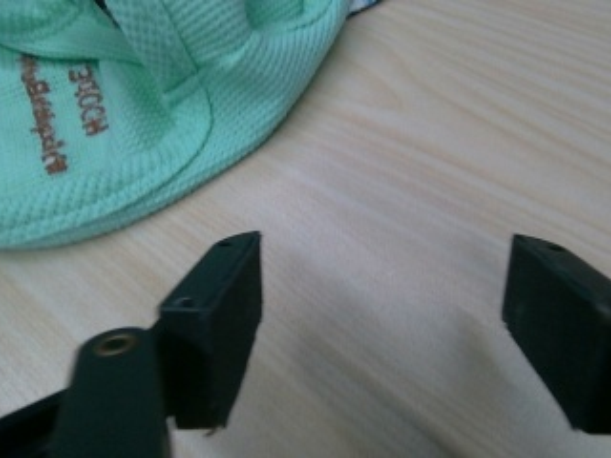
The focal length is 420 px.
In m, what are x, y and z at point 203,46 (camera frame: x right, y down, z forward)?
(-0.033, -0.060, 0.140)

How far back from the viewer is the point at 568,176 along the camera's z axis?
13.5 cm

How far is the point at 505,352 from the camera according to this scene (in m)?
0.110

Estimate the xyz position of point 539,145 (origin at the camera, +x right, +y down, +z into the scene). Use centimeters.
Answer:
(8.5, -3.0, 14.3)

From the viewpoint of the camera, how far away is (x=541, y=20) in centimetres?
17.4

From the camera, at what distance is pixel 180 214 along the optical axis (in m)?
0.144

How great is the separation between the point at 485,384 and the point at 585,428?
0.138 ft

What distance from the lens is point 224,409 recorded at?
0.073 meters

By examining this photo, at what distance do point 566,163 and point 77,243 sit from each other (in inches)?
6.64

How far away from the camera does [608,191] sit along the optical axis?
13.1cm

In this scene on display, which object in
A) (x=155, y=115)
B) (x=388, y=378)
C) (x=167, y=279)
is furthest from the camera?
(x=155, y=115)

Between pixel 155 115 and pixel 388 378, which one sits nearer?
pixel 388 378

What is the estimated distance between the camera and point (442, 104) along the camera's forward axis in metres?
0.156

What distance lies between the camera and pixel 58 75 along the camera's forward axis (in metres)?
0.183

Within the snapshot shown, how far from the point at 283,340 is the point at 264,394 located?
1.5 cm

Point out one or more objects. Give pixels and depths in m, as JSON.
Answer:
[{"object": "green cloth", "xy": [54, 123], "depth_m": 0.172}]

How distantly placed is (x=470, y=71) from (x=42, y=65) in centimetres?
17.9

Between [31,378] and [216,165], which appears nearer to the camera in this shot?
[31,378]
